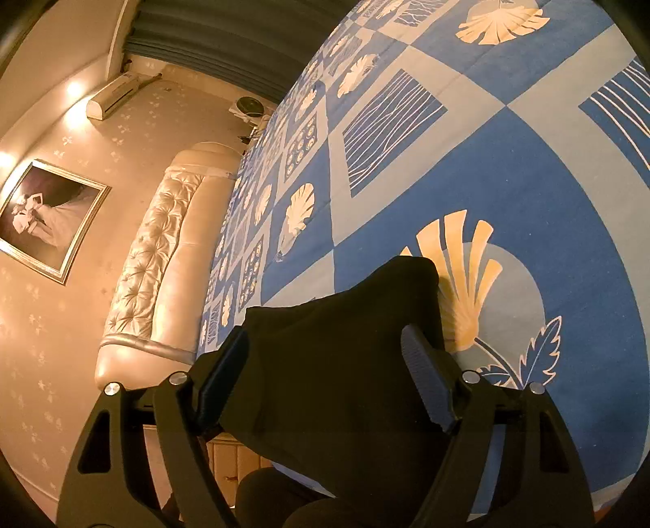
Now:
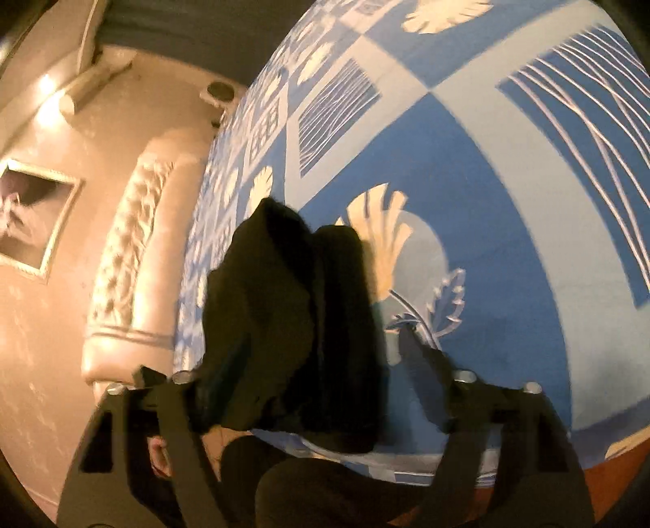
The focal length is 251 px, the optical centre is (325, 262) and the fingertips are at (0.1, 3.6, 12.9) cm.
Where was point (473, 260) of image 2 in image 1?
[571, 307]
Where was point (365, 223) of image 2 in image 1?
[441, 255]
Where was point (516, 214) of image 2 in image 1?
[613, 255]
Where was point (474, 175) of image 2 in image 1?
[566, 207]
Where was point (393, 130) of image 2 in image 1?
[466, 149]
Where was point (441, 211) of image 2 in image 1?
[533, 247]
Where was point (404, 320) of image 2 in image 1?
[491, 373]
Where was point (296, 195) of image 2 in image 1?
[347, 216]
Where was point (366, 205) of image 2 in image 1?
[442, 235]
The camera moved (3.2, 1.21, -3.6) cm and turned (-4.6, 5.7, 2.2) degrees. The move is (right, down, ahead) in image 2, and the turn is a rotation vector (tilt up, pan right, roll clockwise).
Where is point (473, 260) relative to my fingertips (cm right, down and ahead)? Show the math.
Same point in image 1: (571, 307)
Lens distortion: too large to triangulate
Depth: about 12.9 cm
Right of the camera: about 8.7 cm
Down from the camera: about -0.1 cm
Offset = (right, down, depth) - fingertips = (8.7, -0.1, 12.9) - (0.1, 3.6, 12.9) = (8.6, -3.7, 0.0) cm
Between the fingers? no
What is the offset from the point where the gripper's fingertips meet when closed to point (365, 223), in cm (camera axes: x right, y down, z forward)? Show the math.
Same point in image 1: (441, 255)
Lens distortion: too large to triangulate
Depth: about 21.0 cm
Right of the camera = (x - centre x) * depth / focal length = (365 - 325) * 21.0 / 251 = 3.3 cm
Down from the camera = (y - centre y) * depth / focal length = (223 - 262) * 21.0 / 251 = -3.3 cm
Offset = (right, down, depth) - fingertips = (3.3, -3.3, 21.0) - (0.1, 3.6, 12.9) = (3.2, -6.9, 8.1) cm
Between the fingers? no
